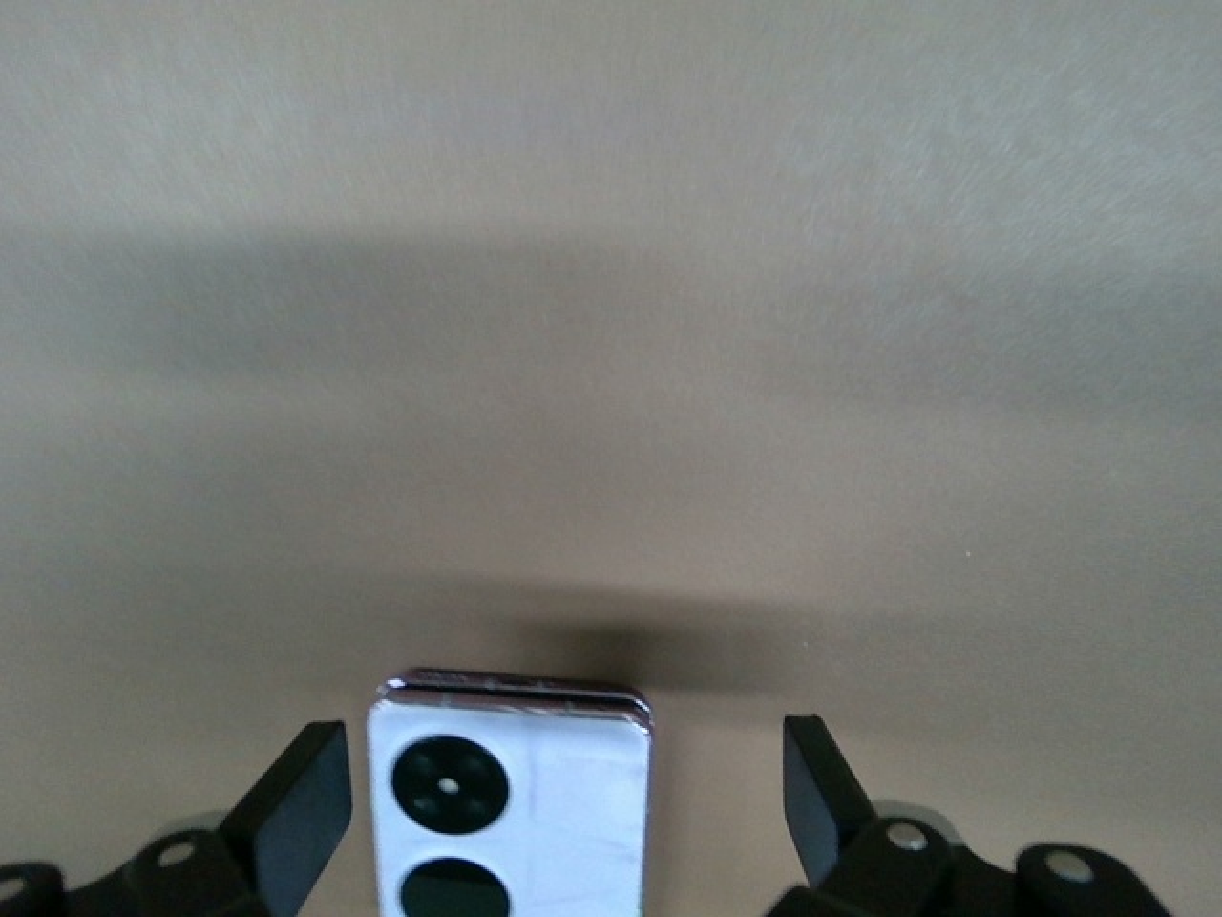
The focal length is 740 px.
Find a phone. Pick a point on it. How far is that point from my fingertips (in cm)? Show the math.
Where the fingertips would meet: pixel (567, 730), depth ≈ 16.4 cm
Phone: pixel (506, 778), depth ≈ 18.6 cm
Forward = object depth - fingertip depth = 18.6 - 16.4 = 2.2 cm
Right of the fingertips ≈ -1.7 cm
Down from the fingertips ≈ 2.0 cm
Straight-line distance = √(forward² + right² + down²) = √(2.2² + (-1.7)² + 2.0²) = 3.4 cm
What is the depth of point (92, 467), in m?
0.188
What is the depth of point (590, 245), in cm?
16.5
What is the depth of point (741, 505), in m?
0.180
